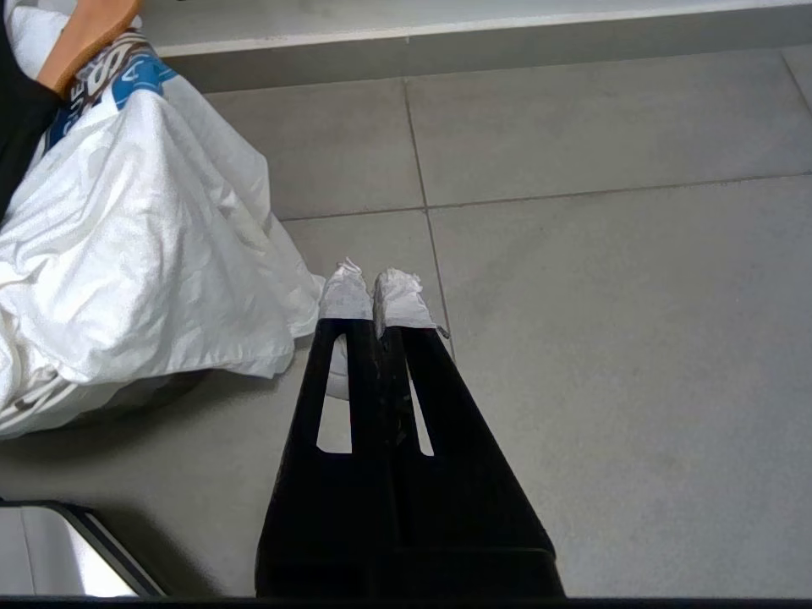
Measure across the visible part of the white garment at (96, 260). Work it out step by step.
Real size ≈ 18.0 cm
Edge pixels: (72, 124), (118, 383)
Size in pixels = √((118 − 72)² + (383 − 124)²) = 263 px
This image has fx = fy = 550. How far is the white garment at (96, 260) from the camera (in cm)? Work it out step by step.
Distance from the camera = focal length × real size / size in pixels = 550 × 18.0 / 263 = 37.6 cm
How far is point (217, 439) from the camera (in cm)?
68.2
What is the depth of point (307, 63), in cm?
83.2
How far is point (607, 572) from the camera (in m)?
0.62
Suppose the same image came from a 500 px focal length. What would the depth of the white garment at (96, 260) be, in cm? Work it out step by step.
Distance from the camera = focal length × real size / size in pixels = 500 × 18.0 / 263 = 34.2 cm
